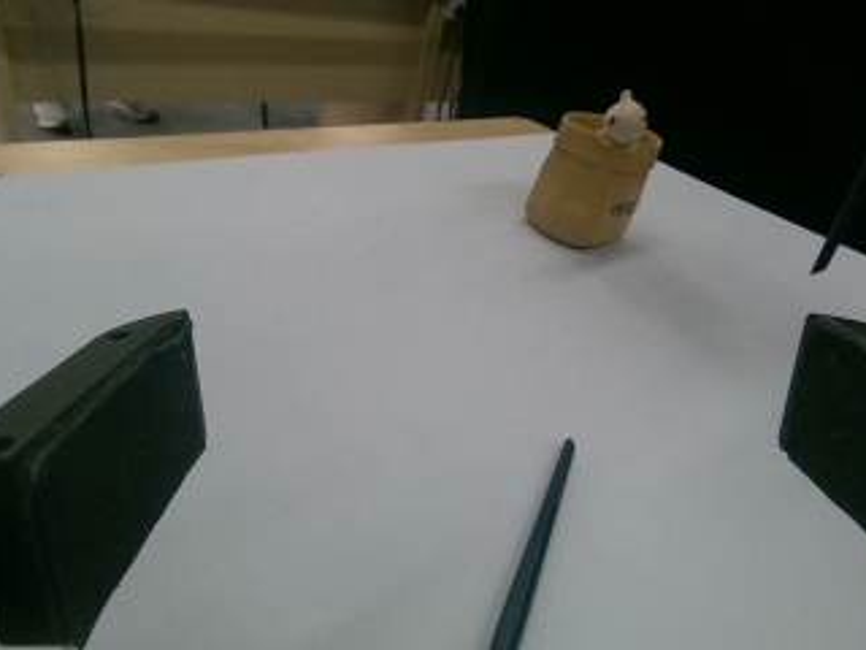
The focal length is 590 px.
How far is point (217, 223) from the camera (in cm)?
34.6
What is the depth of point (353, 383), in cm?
25.7
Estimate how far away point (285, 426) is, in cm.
22.9
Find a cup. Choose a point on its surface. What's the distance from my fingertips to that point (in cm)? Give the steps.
Where the fingertips would meet: pixel (482, 335), depth ≈ 11.2 cm
Cup: pixel (594, 182), depth ≈ 39.5 cm
Ahead = object depth - fingertip depth = 39.5 - 11.2 = 28.3 cm
Right of the fingertips ≈ 10.0 cm
Down from the fingertips ≈ -9.8 cm
Distance = √(ahead² + right² + down²) = √(28.3² + 10.0² + (-9.8)²) = 31.6 cm
